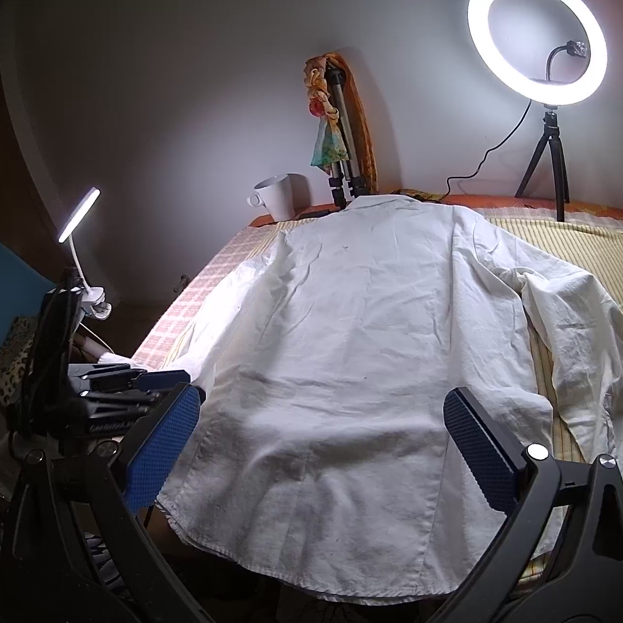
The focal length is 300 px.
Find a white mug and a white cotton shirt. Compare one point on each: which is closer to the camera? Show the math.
White mug: at (273, 193), depth ≈ 62.5 cm
White cotton shirt: at (321, 471), depth ≈ 22.1 cm
Comparison: 22.1 < 62.5
Answer: white cotton shirt
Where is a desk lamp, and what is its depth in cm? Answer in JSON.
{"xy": [94, 304], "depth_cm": 55.1}
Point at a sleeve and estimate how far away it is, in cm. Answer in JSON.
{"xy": [567, 289], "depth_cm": 23.0}
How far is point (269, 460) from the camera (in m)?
0.228
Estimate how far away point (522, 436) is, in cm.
18.1
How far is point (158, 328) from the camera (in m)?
0.488
